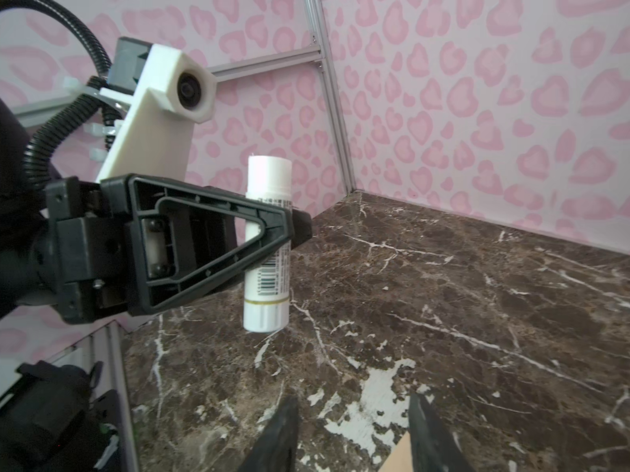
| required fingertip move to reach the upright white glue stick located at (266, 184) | 1.7 in left; 1.9 in up; 3.1 in forward |
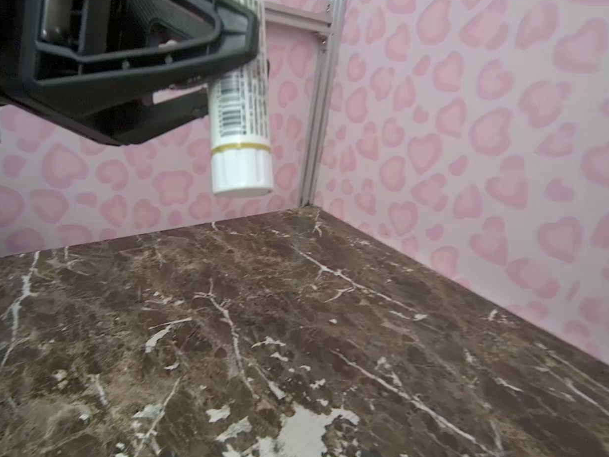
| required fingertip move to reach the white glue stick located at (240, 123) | 0.3 in left; 2.8 in up; 2.8 in forward |
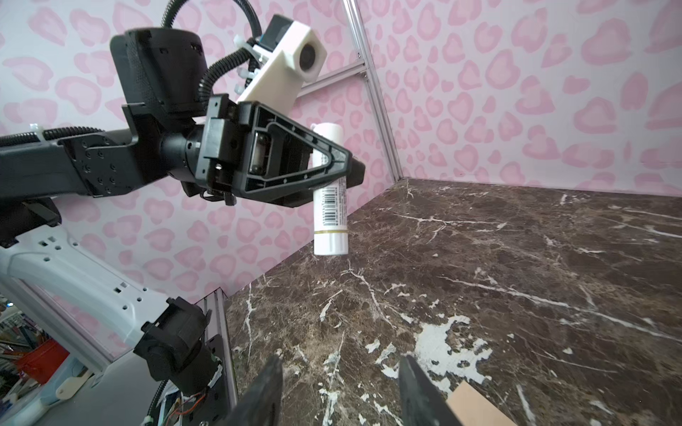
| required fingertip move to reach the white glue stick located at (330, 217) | 0.1 in left; 0.4 in up; 3.4 in forward |
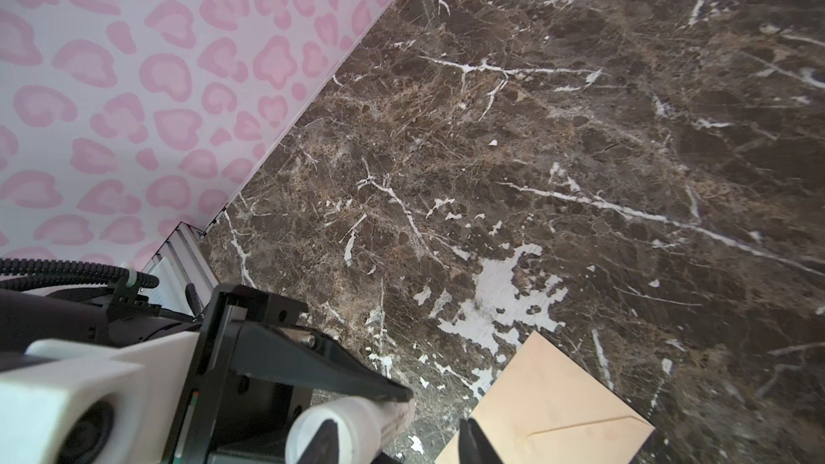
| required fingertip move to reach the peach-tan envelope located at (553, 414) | 5.8 in right; 7.0 in down; 4.7 in forward |
